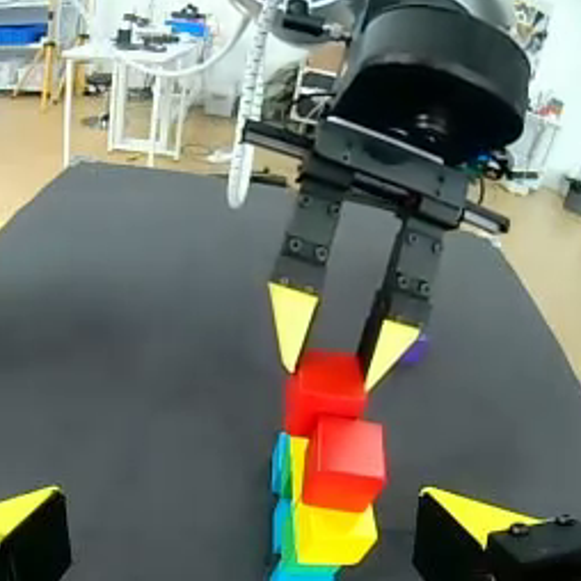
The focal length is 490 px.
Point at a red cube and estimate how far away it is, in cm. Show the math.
Location: (344, 456)
Edges: (306, 458), (385, 470)
Span in pixels = sqrt((385 - 306)^2 + (470 - 458)^2) = 80 px
Real span: about 3.3 cm
Distance = focal length * real span / span in pixels = 490 * 3.3 / 80 = 20.2 cm
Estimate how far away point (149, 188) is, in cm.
63.1
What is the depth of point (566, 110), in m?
3.533
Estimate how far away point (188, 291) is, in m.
0.460
